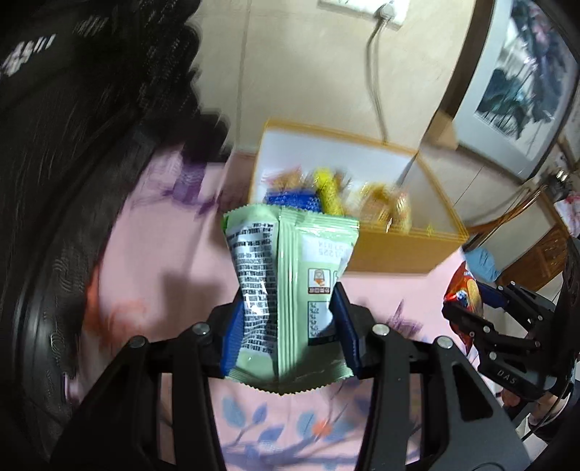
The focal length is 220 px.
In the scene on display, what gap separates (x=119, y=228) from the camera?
0.308 metres

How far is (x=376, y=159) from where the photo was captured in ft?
1.391

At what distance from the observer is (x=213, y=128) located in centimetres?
38.1

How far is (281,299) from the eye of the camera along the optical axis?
106 mm

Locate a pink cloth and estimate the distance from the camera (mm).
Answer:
(174, 261), 305 mm

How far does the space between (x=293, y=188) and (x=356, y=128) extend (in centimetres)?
24.4

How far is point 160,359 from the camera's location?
0.199 ft

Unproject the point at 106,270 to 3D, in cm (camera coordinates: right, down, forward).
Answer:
(-27.8, 6.1, 25.1)

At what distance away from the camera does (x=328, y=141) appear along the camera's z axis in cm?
39.4

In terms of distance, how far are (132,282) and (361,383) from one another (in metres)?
0.354

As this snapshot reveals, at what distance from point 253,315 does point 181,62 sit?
0.407 meters

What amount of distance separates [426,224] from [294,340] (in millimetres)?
389

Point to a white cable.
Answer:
[376, 71]

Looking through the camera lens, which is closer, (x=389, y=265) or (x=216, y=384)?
(x=216, y=384)

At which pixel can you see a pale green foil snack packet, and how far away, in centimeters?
(290, 289), 10.8 centimeters

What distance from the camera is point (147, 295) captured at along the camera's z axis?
0.264m

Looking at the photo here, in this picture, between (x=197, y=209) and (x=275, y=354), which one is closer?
(x=275, y=354)

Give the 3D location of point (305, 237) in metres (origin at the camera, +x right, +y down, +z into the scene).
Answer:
(0.009, 0.004, 0.125)

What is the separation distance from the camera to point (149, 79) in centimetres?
27.7

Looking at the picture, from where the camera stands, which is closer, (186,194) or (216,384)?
(216,384)
